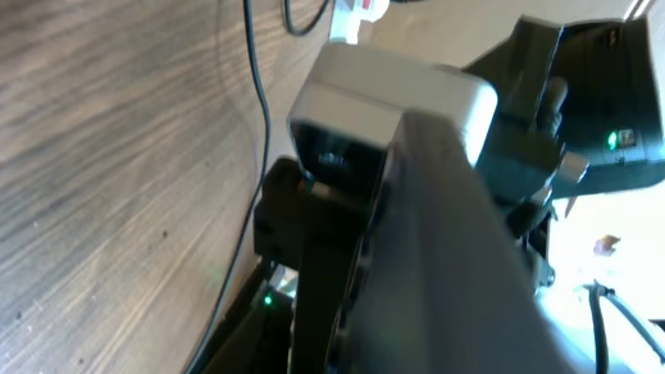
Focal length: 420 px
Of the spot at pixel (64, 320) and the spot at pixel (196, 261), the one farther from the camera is the spot at pixel (196, 261).
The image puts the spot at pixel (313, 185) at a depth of 6 inches.
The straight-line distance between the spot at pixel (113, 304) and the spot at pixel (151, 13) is 7 inches.
